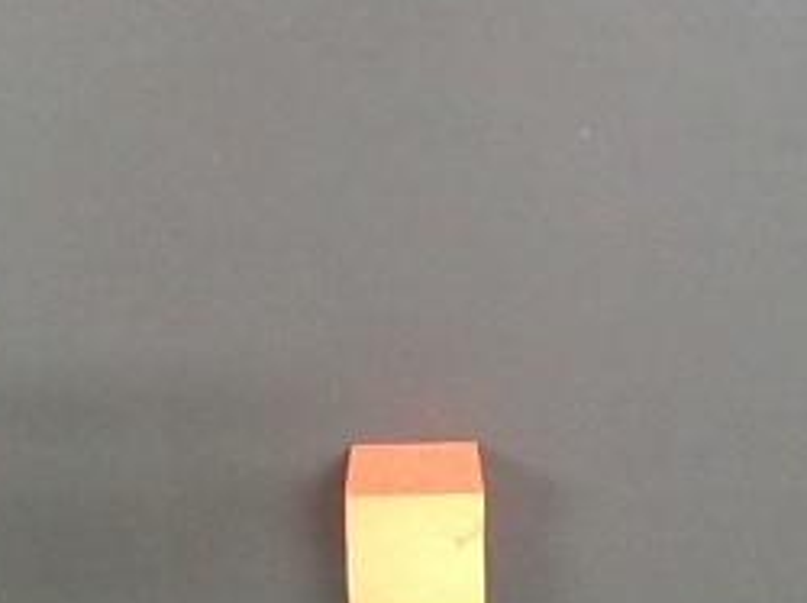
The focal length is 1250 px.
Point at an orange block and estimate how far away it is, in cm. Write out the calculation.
Position in the image: (414, 494)
Endpoints: (346, 537), (482, 533)
Size in the image = √((482 - 346)² + (537 - 533)²) = 136 px
Real size ≈ 5.9 cm
Distance from the camera = focal length · real size / size in the image = 1250 · 5.9 / 136 = 54.2 cm
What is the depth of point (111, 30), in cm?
56.2
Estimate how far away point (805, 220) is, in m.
0.570
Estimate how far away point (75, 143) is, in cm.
57.2
